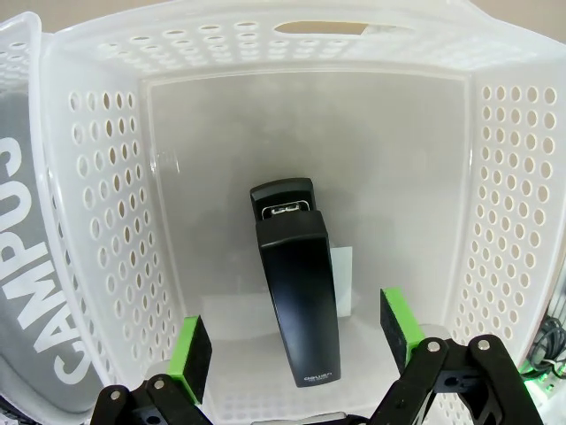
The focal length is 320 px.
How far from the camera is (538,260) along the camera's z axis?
0.130m

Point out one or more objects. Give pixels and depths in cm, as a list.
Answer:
- stapler [296,297]: 14.4 cm

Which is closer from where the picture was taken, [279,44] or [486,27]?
[486,27]

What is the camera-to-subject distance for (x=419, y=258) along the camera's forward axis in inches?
7.89

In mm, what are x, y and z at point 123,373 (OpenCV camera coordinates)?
(-68, 68, 120)

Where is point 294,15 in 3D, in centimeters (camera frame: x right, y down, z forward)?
(0.6, -7.2, 9.7)

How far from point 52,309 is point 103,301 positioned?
88 millimetres

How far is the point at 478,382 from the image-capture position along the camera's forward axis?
7.8 cm

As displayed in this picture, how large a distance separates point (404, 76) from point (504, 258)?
12.1cm

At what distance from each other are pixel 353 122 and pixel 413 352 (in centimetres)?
12.2

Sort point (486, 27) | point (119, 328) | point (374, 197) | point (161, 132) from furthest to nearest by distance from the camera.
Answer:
point (374, 197)
point (161, 132)
point (119, 328)
point (486, 27)

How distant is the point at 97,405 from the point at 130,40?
125mm

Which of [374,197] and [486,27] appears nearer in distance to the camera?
[486,27]

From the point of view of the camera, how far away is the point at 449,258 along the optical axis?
0.199 meters

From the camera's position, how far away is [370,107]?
6.54 inches

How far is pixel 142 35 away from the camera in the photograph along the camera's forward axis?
0.096 m

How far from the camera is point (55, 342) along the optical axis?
0.159 metres

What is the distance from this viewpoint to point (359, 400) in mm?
235
